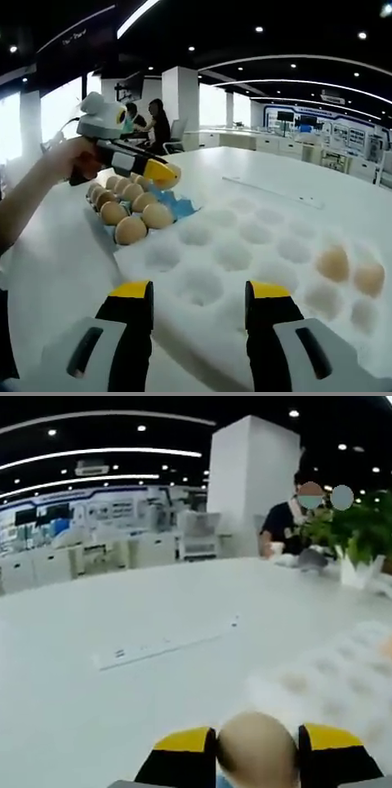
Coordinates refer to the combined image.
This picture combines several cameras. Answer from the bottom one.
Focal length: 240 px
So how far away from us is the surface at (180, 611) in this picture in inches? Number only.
18.9

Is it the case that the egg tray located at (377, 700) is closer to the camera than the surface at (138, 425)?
yes

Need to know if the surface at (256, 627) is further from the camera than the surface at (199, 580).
no

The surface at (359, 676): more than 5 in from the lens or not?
yes

